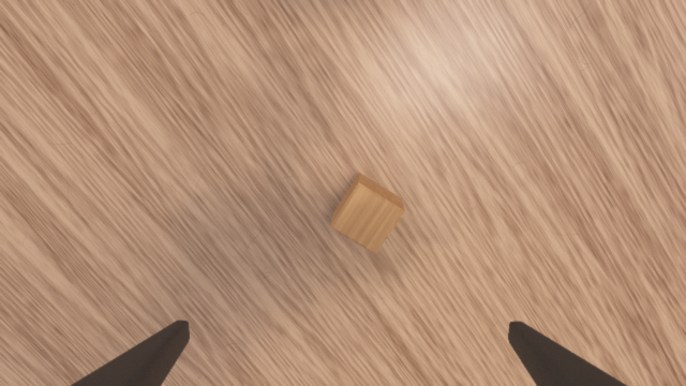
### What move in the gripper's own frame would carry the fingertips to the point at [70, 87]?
159 millimetres to the left, 62 millimetres up, 143 millimetres forward

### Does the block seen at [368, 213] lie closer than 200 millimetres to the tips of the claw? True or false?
true

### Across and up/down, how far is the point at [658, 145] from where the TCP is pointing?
169 millimetres to the right, 31 millimetres up

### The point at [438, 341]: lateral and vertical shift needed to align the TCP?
59 millimetres to the right, 95 millimetres down

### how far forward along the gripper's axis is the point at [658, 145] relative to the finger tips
128 millimetres

